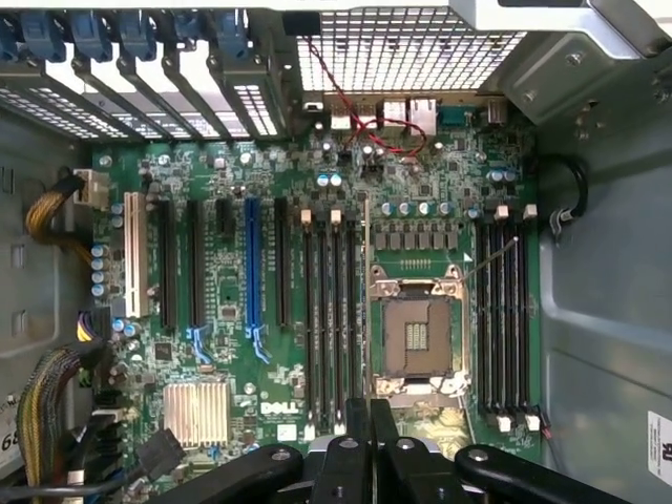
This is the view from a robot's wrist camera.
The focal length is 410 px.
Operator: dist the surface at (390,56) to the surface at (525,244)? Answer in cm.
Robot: About 16.8 cm, straight-line.
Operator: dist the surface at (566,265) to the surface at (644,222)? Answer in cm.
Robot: About 7.9 cm, straight-line.
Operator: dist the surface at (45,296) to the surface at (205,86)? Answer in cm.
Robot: About 16.7 cm, straight-line.
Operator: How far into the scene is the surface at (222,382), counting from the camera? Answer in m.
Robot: Looks like 0.296 m.
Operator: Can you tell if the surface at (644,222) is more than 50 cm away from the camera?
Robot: no
